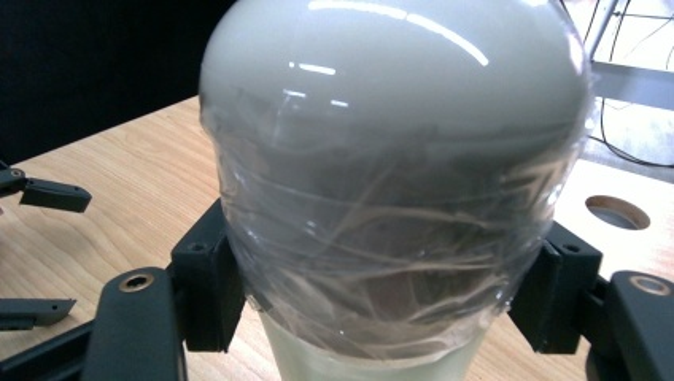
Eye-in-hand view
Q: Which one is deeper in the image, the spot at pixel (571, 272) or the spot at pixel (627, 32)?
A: spot at pixel (627, 32)
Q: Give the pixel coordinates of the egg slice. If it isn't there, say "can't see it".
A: can't see it
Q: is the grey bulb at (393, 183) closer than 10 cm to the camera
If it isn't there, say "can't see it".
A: yes
